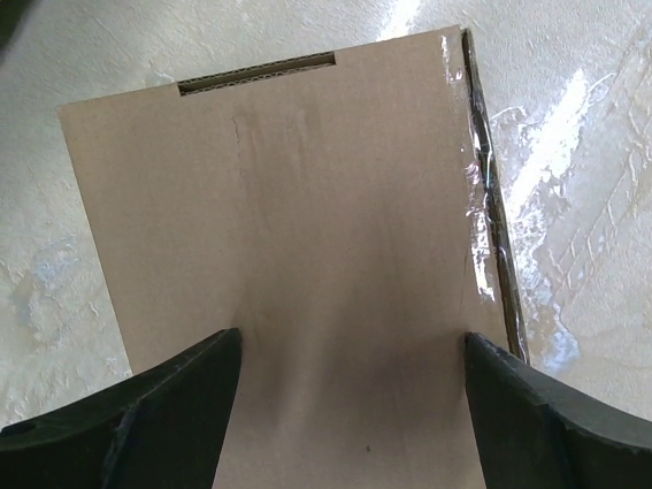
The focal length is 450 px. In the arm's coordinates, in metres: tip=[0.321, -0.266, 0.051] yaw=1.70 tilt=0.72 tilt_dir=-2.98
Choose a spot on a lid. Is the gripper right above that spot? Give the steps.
Lid: pixel (351, 356)
Spot straight below the gripper: (352, 333)
Error right in the picture: about 0.000 m
Error up in the picture: about -0.008 m
Picture right, in the arm's axes = (cos(yaw), sin(yaw)) = (cos(1.70), sin(1.70)) = (-0.129, 0.992)
Picture up, in the arm's axes = (-sin(yaw), cos(yaw)) = (-0.992, -0.129)
Move = error right * picture right + error up * picture up = 0.000 * (-0.129, 0.992) + (-0.008) * (-0.992, -0.129) = (0.008, 0.001) m
Target = tip + move = (0.321, -0.266) + (0.008, 0.001) = (0.329, -0.265) m
Distance to move = sqrt(0.008^2 + 0.001^2) = 0.008 m
Lined up (within 0.02 m)? 0.008 < 0.02, so yes
